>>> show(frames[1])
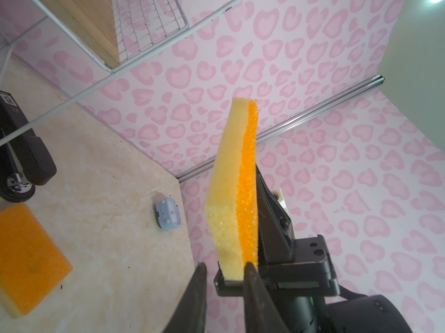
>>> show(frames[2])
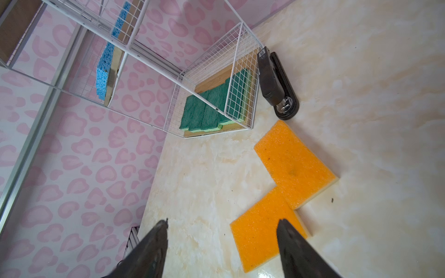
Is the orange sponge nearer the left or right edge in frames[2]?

Right.

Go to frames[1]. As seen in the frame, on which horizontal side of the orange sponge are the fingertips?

Right.

